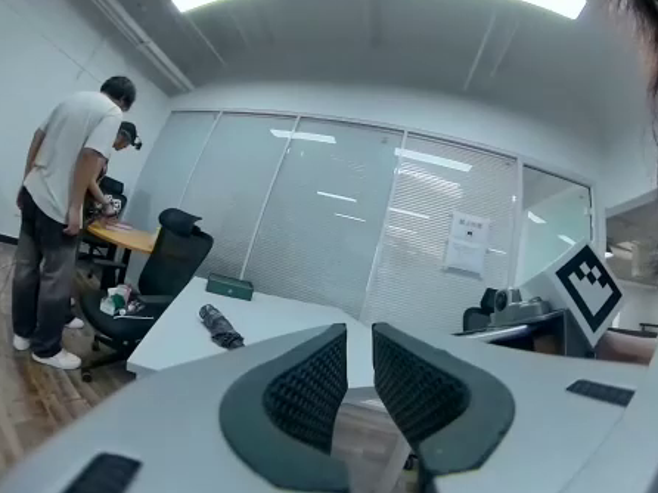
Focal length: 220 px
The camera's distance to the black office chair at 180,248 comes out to 1.197 metres.
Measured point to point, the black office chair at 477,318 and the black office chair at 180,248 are 1.899 metres apart.
